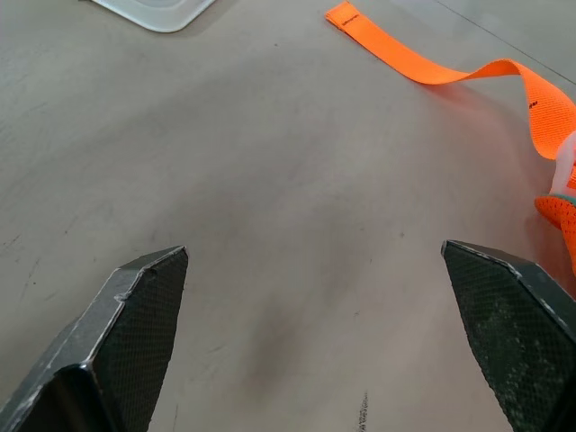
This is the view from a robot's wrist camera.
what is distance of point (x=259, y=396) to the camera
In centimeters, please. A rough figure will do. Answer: 13 centimetres.
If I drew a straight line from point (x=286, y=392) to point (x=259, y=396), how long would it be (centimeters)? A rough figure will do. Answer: The distance is about 1 centimetre.
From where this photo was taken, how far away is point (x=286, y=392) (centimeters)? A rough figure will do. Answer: The depth is 13 centimetres.
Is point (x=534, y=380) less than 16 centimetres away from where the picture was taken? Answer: Yep
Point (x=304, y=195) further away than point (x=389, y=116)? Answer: Nope
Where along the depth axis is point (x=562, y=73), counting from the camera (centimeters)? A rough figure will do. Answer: Around 24 centimetres.
